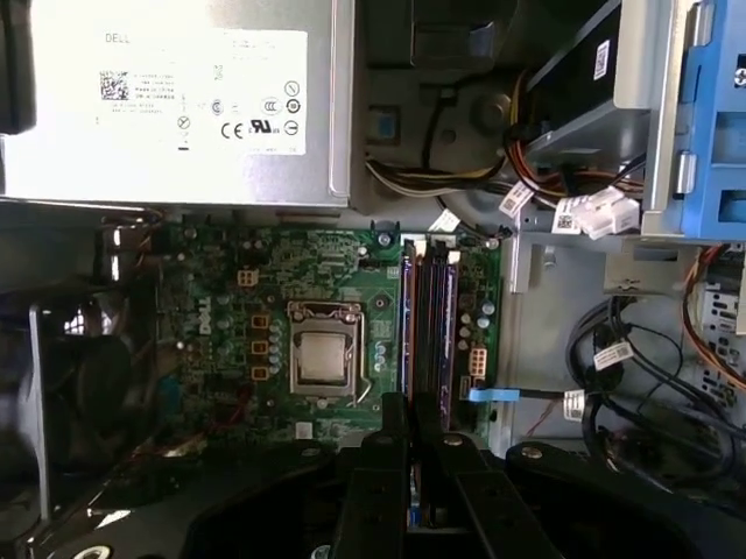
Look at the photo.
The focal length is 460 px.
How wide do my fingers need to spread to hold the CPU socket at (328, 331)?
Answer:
Maybe 4.9cm.
